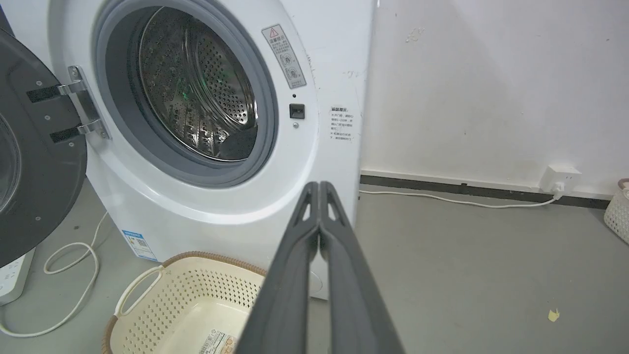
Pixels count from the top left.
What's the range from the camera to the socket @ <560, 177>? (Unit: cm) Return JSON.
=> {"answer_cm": 77.6}
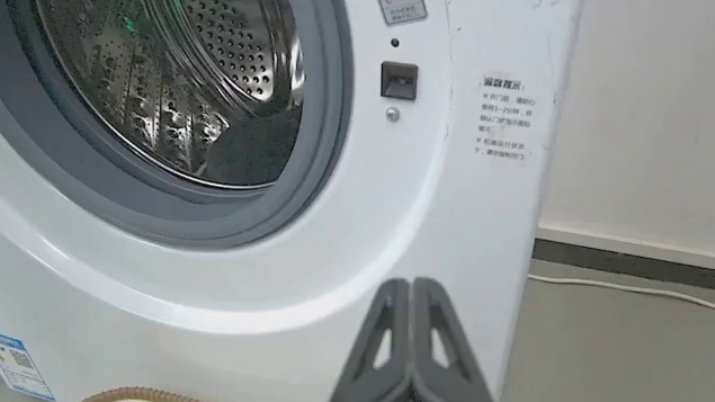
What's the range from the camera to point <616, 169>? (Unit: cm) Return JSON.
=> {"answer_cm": 84.4}
